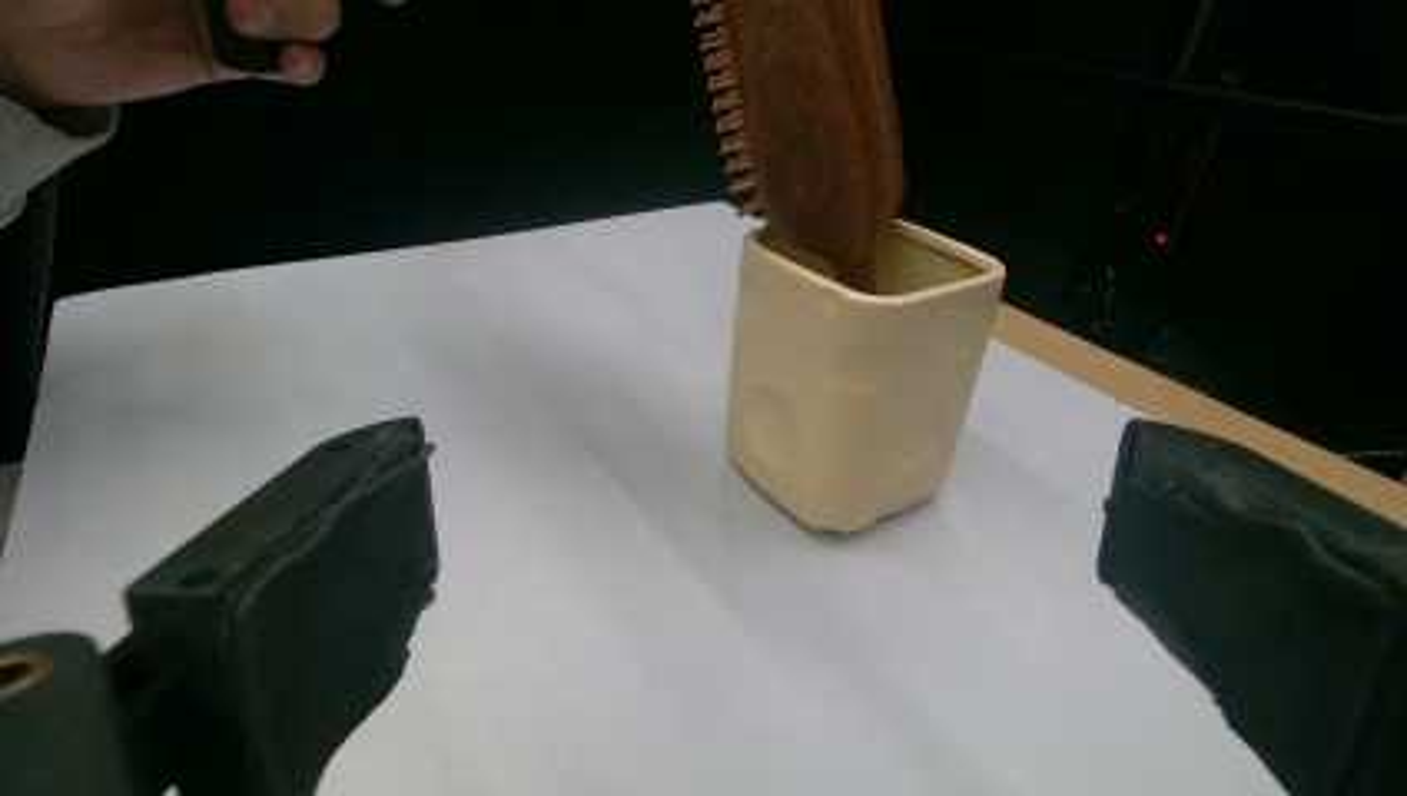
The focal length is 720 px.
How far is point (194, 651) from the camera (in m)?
0.056
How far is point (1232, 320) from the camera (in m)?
1.504
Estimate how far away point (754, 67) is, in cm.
25.0
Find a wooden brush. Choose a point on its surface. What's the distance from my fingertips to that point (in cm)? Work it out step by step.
Where the fingertips would meet: at (758, 453), depth ≈ 11.2 cm
Wooden brush: at (794, 51), depth ≈ 24.3 cm
Forward = object depth − fingertip depth = 24.3 − 11.2 = 13.1 cm
Right of the fingertips ≈ 2.3 cm
Down from the fingertips ≈ -12.6 cm
Total distance = √(forward² + right² + down²) = √(13.1² + 2.3² + (-12.6)²) = 18.3 cm
